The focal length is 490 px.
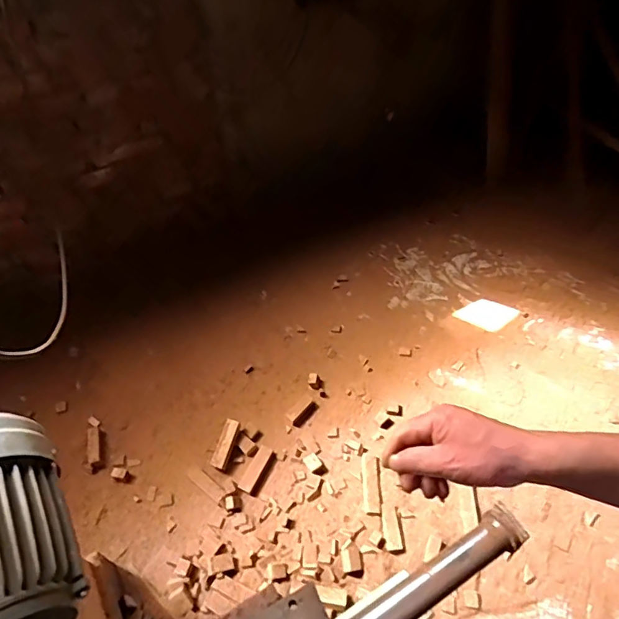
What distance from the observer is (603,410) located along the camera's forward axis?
146.8 centimetres

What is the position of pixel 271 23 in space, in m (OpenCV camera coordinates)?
(-0.119, -0.891, 1.536)

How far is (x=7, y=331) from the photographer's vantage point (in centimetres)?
161.2

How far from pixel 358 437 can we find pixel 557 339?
76.9cm

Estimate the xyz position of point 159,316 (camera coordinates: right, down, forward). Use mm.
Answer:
(-519, 23, 1703)

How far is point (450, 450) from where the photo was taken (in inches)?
16.43

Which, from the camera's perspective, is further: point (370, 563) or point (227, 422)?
point (227, 422)

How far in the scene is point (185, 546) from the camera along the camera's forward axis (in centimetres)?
122.7

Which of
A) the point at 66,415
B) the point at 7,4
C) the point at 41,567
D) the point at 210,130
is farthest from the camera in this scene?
the point at 210,130

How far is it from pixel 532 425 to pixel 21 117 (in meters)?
1.64

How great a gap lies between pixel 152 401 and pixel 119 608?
54.2 cm

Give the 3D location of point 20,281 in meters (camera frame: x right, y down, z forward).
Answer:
(-0.930, -0.091, 1.585)

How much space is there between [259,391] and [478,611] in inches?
31.20

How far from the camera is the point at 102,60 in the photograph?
132.1cm

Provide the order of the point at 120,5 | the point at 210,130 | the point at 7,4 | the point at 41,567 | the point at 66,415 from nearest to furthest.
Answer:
the point at 41,567 → the point at 7,4 → the point at 120,5 → the point at 66,415 → the point at 210,130

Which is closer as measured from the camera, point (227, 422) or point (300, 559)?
point (300, 559)

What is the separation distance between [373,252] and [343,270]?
0.16 metres

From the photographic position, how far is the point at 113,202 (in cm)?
157.4

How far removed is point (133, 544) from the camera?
4.036ft

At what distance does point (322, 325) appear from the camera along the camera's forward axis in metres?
1.64

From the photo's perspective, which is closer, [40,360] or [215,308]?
[40,360]

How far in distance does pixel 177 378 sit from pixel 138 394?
0.404ft

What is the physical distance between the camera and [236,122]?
1611 mm
